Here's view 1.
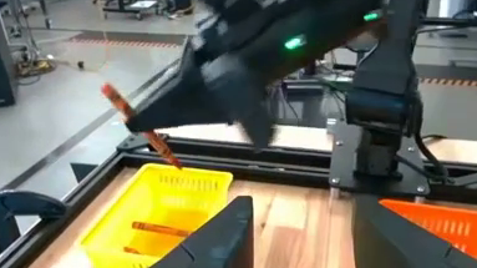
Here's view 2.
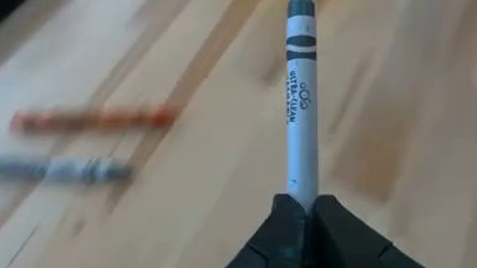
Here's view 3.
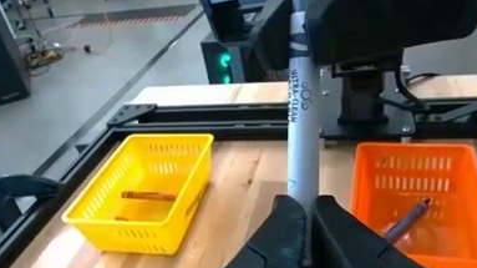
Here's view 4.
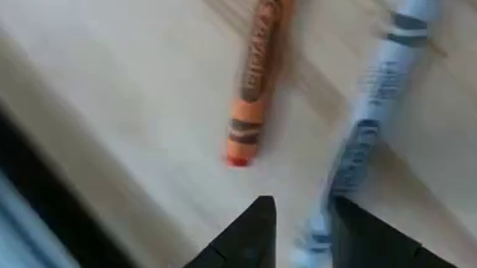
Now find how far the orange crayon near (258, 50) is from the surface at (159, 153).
0.05 m
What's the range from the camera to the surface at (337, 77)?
0.10 m
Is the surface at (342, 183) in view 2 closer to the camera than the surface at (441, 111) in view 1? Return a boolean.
true
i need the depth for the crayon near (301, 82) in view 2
0.11 m
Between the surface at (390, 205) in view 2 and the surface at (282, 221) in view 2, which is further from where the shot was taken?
the surface at (390, 205) in view 2
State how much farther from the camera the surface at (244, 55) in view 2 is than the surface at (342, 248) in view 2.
0.20 m
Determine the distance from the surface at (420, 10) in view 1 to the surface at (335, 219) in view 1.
0.26 m
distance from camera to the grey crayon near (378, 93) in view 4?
0.09 m
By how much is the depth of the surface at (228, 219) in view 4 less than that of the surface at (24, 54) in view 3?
3.77 m
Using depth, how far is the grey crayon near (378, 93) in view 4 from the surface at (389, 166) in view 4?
0.02 m
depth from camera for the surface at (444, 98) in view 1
3.01 m
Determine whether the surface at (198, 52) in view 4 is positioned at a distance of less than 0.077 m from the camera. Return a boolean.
false
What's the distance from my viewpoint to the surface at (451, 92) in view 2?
0.26 m
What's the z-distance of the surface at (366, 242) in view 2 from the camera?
0.07 m
